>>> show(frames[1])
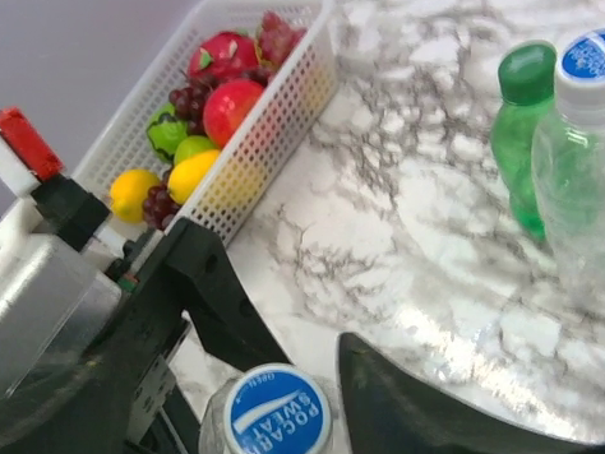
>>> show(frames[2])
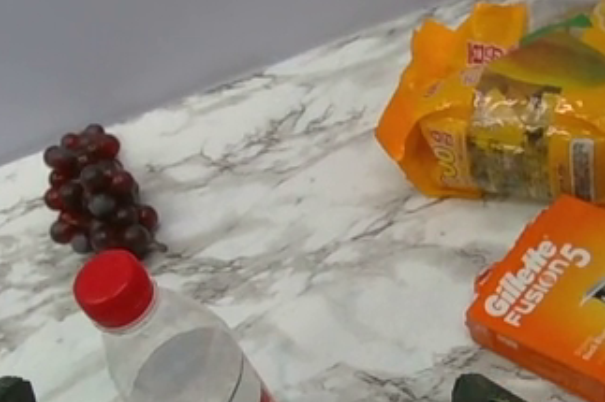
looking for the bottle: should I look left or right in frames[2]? Left
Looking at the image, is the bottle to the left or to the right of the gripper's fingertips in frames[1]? Right
